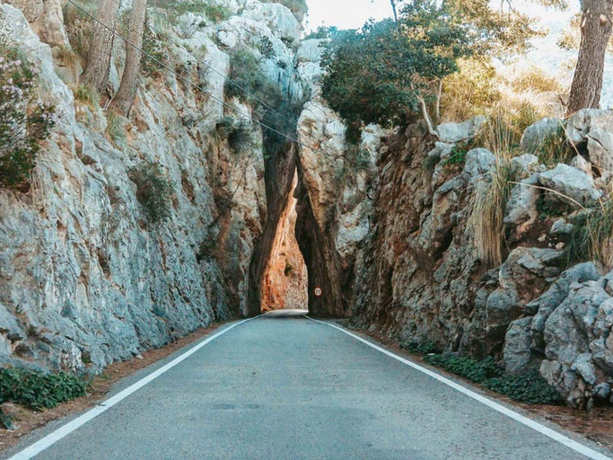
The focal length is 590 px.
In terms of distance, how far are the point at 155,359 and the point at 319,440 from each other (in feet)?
22.1

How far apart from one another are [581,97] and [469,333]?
686cm

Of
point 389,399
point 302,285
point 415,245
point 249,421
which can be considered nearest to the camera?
point 249,421

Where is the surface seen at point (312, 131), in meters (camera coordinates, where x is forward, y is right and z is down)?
(37.82, 0.40, -6.26)

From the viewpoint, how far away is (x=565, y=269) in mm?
8769

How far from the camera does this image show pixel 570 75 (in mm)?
18844

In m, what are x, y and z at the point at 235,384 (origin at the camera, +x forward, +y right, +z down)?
(7.94, -0.95, 2.06)

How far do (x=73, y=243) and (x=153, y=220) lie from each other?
267 inches

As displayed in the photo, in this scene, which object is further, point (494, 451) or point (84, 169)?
point (84, 169)

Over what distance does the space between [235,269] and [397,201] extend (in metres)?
15.6

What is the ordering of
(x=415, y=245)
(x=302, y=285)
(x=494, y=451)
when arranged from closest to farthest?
(x=494, y=451) → (x=415, y=245) → (x=302, y=285)

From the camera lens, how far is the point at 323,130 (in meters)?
38.0

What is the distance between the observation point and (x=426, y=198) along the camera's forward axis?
51.5 ft

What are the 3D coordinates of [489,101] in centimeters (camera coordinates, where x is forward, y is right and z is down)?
(1718, 527, -368)

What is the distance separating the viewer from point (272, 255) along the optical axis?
53059 mm

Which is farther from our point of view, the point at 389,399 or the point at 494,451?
the point at 389,399

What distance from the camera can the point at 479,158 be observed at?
12.5m

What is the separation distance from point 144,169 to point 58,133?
247 inches

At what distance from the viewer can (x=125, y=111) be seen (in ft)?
59.9

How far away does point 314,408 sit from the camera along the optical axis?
21.0 feet

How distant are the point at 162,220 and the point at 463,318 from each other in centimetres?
1074

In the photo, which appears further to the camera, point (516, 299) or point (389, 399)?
point (516, 299)

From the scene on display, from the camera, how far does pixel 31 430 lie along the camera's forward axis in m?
5.34
